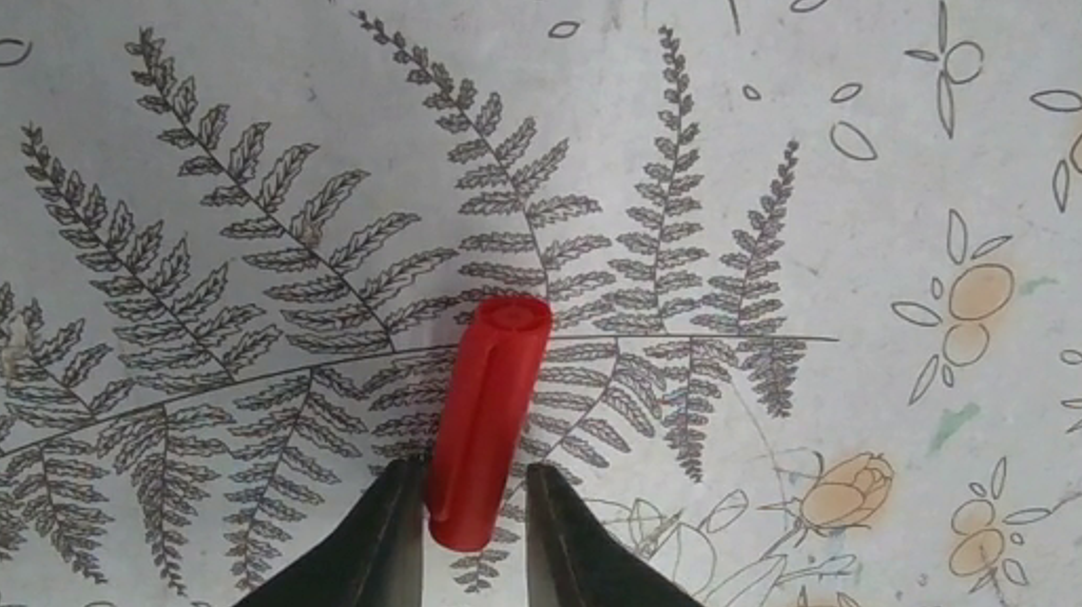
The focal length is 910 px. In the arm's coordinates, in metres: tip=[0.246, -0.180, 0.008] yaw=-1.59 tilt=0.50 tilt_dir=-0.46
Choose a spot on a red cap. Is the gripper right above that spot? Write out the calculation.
Red cap: pixel (509, 331)
Going straight down, the gripper lands at: (478, 481)
Gap right in the image ≈ 0.003 m
Gap up in the image ≈ 0.029 m
Image right, in the arm's axes = (cos(yaw), sin(yaw)) = (cos(-1.59), sin(-1.59)) = (-0.019, -1.000)
Image up, in the arm's axes = (-sin(yaw), cos(yaw)) = (1.000, -0.019)
Move = gap right · image right + gap up · image up = 0.003 · (-0.019, -1.000) + 0.029 · (1.000, -0.019) = (0.029, -0.004) m
New position = tip + move = (0.246, -0.180) + (0.029, -0.004) = (0.275, -0.184) m
Distance to move = √(0.029² + (-0.004)²) = 0.029 m
Lined up (within 0.02 m)? 0.029 ≥ 0.02, so no
